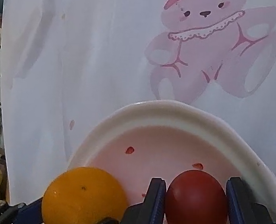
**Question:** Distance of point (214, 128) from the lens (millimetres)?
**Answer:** It's 122 mm away.

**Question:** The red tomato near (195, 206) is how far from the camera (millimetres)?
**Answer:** It's roughly 96 mm from the lens.

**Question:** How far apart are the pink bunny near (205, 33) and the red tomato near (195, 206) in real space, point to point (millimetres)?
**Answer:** 124 mm

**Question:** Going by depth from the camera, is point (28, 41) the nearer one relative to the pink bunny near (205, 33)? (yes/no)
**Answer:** no

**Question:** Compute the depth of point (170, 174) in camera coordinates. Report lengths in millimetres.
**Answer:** Estimated at 158 mm.

